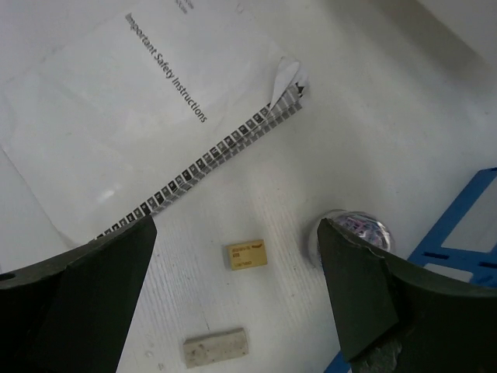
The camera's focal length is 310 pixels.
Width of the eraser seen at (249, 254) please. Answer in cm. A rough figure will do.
2 cm
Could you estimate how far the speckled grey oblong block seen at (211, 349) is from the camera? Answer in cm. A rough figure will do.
26 cm
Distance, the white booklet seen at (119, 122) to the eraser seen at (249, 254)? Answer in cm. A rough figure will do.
17 cm
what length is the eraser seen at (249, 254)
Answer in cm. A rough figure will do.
3 cm
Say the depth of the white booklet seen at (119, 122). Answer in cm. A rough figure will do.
28 cm
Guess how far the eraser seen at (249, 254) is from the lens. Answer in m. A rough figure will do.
0.27 m
